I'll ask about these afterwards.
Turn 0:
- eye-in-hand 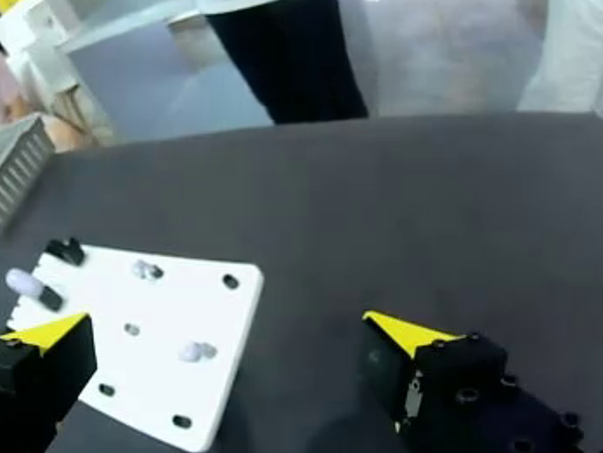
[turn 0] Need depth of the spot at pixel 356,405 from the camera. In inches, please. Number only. 8.8
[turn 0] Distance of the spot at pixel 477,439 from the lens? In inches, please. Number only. 2.2
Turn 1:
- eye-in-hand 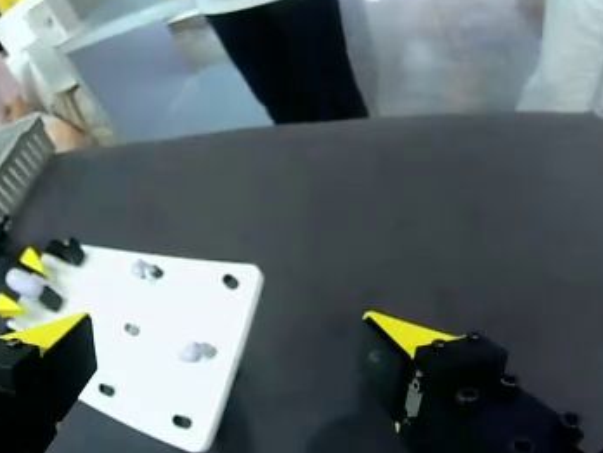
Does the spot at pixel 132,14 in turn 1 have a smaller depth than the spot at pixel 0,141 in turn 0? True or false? false
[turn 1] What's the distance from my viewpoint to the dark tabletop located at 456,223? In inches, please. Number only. 11.1
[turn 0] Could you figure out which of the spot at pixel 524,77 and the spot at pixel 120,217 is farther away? spot at pixel 524,77
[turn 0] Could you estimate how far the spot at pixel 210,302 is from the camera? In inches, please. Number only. 11.5
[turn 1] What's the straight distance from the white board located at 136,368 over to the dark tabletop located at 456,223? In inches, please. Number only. 11.4
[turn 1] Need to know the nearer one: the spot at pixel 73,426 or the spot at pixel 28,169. spot at pixel 73,426
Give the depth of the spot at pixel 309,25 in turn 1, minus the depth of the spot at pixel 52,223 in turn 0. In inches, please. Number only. 12.6
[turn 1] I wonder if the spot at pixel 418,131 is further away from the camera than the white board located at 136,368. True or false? true
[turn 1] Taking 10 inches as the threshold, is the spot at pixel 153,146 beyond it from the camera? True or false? true
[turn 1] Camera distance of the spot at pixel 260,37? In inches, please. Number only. 31.1
